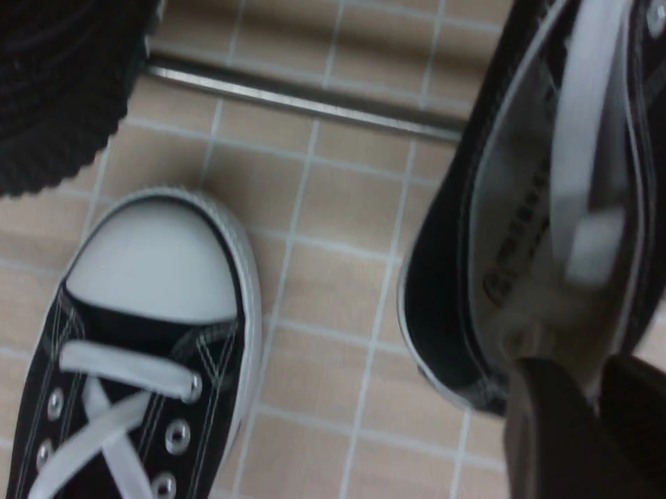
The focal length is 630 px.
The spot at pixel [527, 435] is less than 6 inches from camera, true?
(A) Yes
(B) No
A
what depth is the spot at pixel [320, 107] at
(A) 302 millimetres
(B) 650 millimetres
A
